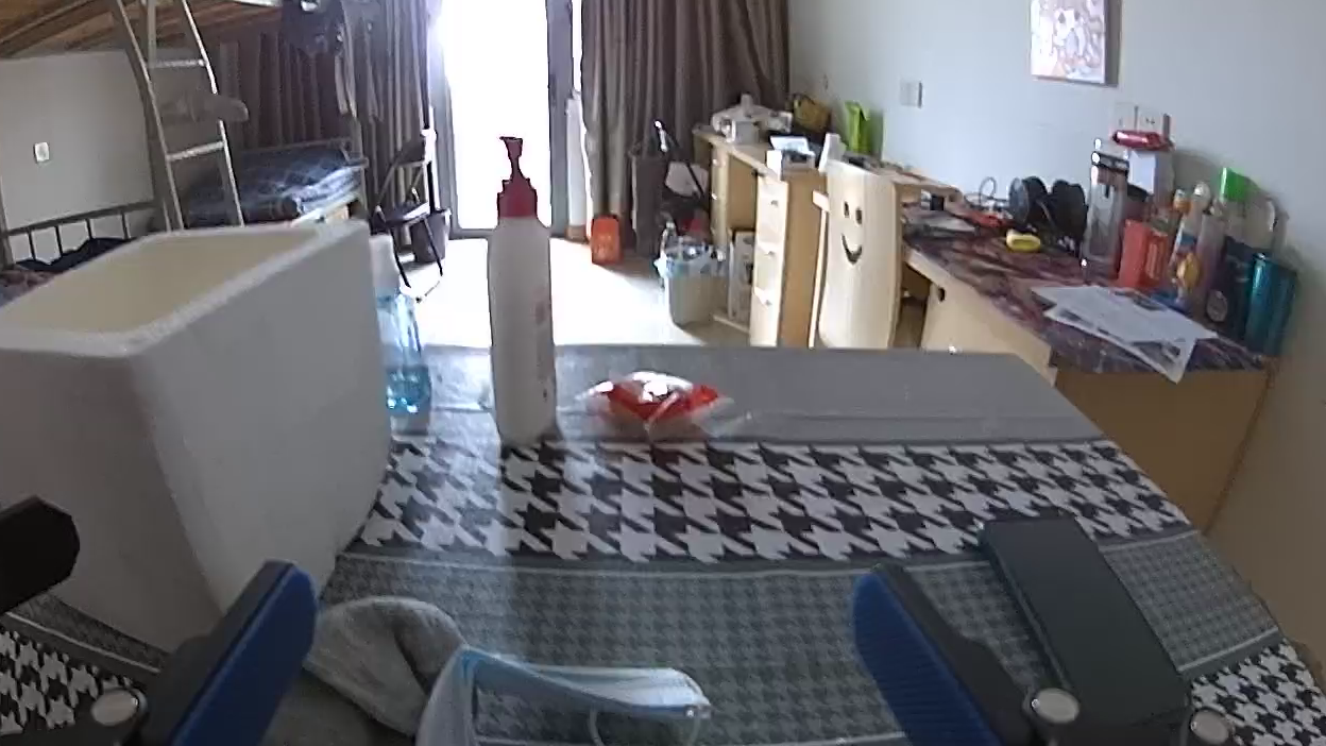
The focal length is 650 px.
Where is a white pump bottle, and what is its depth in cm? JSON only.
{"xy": [521, 328], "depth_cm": 40.3}
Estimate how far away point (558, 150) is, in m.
3.83
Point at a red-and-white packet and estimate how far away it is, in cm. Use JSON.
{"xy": [657, 403], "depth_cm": 43.7}
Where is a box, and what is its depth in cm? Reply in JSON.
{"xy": [179, 403], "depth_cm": 19.4}
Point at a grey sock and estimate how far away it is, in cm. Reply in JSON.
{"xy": [338, 743], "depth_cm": 19.2}
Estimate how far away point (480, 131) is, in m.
3.78
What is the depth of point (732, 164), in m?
2.56
